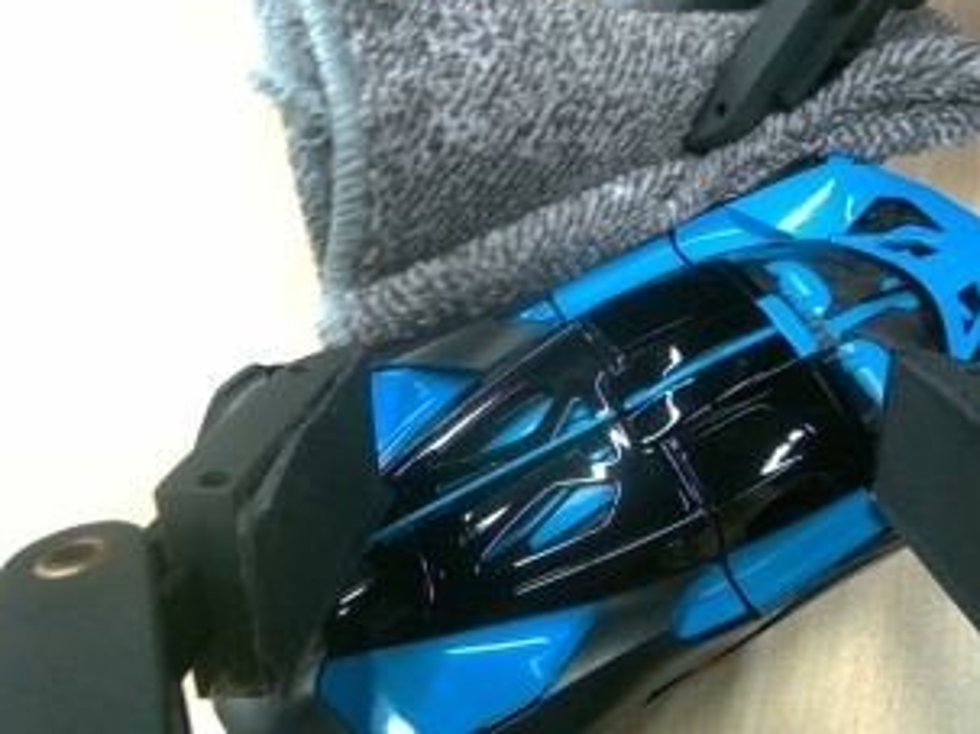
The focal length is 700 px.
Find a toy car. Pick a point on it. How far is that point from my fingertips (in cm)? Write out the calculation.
Where the fingertips would meet: at (616, 392), depth ≈ 11.4 cm
Toy car: at (625, 434), depth ≈ 9.0 cm
Forward = object depth - fingertip depth = 9.0 - 11.4 = -2.4 cm
Right of the fingertips ≈ -0.1 cm
Down from the fingertips ≈ 0.4 cm
Straight-line distance = √(forward² + right² + down²) = √((-2.4)² + (-0.1)² + 0.4²) = 2.4 cm
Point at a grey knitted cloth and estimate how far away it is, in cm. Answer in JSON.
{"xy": [486, 98], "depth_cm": 11.7}
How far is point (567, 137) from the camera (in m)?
0.125
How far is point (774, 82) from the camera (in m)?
0.133
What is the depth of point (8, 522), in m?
0.130
